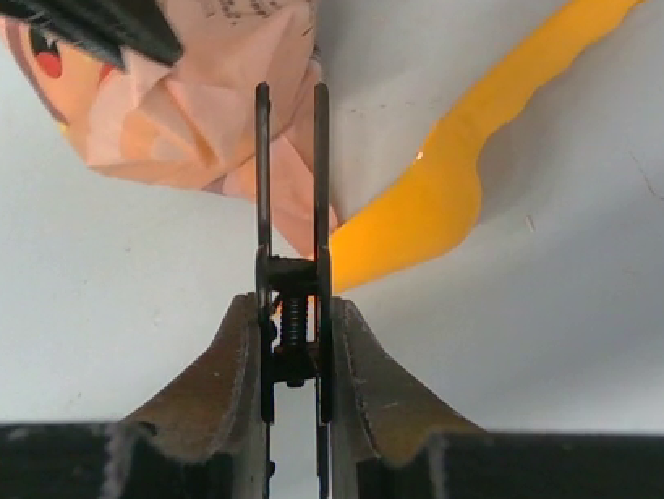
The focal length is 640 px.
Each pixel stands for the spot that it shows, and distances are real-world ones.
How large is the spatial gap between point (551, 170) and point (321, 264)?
207 mm

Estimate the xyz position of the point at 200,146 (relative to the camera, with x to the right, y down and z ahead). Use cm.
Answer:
(-4.8, -3.7, 22.6)

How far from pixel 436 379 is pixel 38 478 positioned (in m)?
0.298

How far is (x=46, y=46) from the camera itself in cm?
26.4

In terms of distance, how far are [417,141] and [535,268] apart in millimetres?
86

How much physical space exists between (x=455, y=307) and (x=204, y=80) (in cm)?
16.9

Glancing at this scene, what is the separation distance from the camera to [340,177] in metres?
0.335

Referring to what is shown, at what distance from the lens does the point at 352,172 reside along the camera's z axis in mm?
333

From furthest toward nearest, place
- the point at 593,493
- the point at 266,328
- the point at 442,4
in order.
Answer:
the point at 442,4, the point at 266,328, the point at 593,493

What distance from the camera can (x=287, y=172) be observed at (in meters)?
0.310

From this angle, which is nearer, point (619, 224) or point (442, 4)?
point (619, 224)

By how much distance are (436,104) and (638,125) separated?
96mm

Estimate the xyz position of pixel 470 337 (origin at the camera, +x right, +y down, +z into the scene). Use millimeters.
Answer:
(68, 43, 315)

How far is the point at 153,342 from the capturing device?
0.355 meters

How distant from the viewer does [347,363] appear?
103 millimetres

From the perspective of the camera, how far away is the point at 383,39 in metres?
0.332

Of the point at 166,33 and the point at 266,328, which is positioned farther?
the point at 166,33

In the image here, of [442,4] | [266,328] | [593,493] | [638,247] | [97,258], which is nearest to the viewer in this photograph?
[593,493]

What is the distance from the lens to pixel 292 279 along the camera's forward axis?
0.448 ft

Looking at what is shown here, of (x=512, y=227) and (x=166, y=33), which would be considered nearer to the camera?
(x=166, y=33)

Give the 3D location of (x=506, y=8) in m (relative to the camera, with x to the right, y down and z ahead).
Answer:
(0.087, -0.121, 0.319)

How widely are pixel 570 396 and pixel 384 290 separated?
3.98 inches

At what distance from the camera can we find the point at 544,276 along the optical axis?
30.9 centimetres
